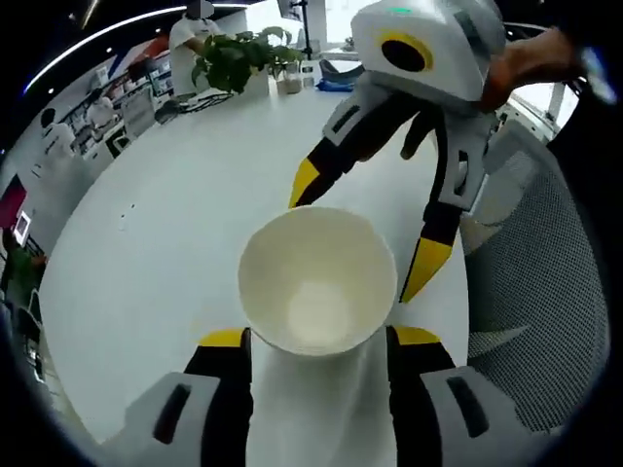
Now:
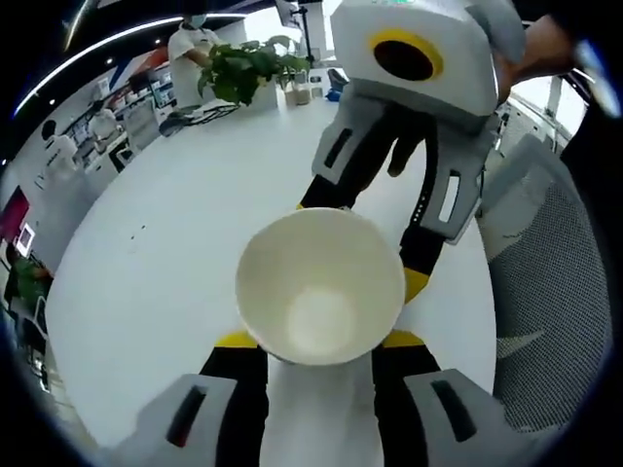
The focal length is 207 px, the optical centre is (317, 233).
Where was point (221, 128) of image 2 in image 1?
[215, 116]
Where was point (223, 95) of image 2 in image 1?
[217, 84]
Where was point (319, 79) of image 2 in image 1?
[311, 69]
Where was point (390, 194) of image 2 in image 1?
[366, 174]
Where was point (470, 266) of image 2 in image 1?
hidden
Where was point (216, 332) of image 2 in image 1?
[191, 297]
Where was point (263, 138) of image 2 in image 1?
[251, 124]
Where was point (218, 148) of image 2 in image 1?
[209, 134]
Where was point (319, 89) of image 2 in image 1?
[311, 78]
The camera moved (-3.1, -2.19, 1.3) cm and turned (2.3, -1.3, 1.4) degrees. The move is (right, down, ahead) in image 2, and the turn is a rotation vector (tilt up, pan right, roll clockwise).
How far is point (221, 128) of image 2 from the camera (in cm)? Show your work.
In image 1: (215, 116)
Lens distortion: too large to triangulate
Depth by eye ≈ 57.2 cm
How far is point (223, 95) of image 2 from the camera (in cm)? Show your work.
In image 1: (217, 84)
Lens distortion: too large to triangulate
Depth by eye ≈ 55.3 cm
